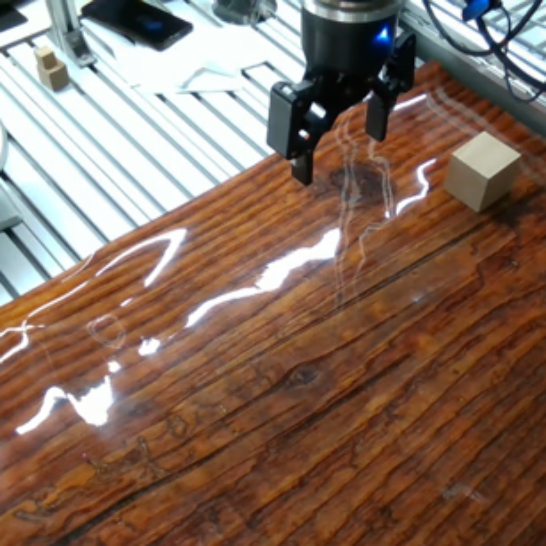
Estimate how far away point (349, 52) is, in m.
0.622
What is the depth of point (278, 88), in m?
0.644
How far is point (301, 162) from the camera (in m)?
0.703
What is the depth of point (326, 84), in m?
0.654
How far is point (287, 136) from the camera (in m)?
0.660
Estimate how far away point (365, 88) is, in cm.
69.2
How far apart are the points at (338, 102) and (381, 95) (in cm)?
5.3
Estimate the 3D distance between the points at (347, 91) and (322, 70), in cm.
3.1
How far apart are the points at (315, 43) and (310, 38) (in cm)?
0.7
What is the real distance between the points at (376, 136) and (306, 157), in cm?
9.7
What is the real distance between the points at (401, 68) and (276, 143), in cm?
13.4
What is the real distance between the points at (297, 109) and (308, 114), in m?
0.035
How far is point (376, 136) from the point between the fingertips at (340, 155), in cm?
4.3
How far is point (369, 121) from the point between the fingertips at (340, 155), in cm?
4.5
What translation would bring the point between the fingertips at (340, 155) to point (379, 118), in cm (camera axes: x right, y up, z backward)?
3.5, 3.3, 0.2
